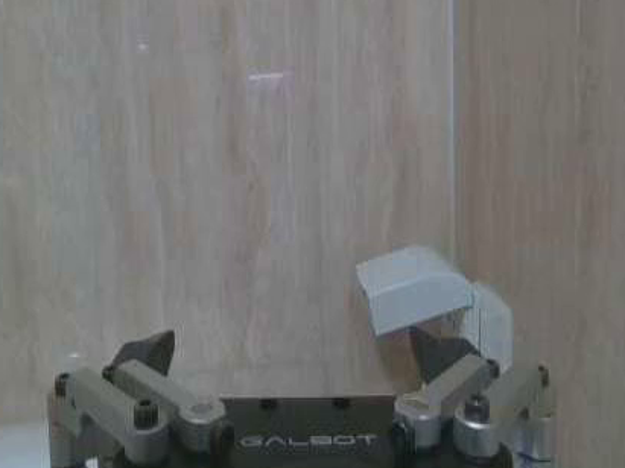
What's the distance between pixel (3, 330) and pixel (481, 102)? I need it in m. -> About 0.636 meters, straight-line.
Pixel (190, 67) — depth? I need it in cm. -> Around 60.5 centimeters.
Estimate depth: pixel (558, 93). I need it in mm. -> Somewhere near 445 millimeters.
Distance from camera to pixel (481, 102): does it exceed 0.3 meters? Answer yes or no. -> yes
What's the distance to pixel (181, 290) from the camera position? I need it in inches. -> The camera is 25.3 inches from pixel (181, 290).
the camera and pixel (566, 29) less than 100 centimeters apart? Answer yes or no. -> yes
